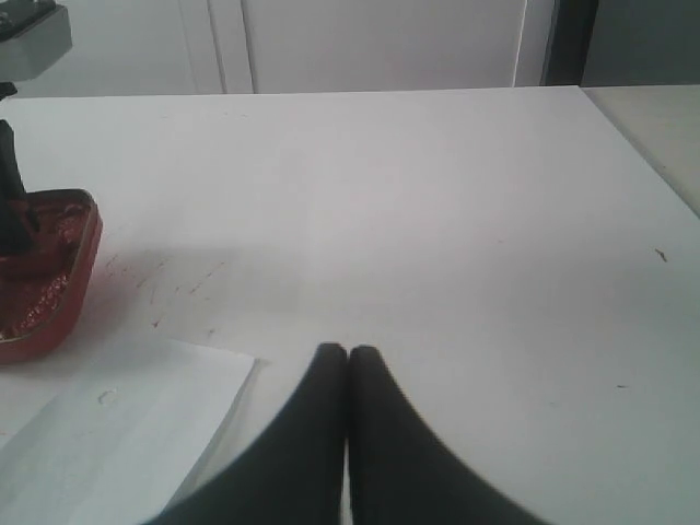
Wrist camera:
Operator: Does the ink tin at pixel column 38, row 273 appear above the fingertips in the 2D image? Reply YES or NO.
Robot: YES
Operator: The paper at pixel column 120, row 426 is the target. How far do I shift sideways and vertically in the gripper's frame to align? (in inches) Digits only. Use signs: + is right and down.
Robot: [-5.1, 5.4]
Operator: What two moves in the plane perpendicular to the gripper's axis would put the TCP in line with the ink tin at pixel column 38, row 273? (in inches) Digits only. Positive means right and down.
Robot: [-8.5, 3.4]
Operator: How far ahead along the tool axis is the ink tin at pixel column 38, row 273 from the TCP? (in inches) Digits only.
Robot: 10.0
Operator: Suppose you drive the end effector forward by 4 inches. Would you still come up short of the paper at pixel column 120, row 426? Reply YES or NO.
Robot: YES
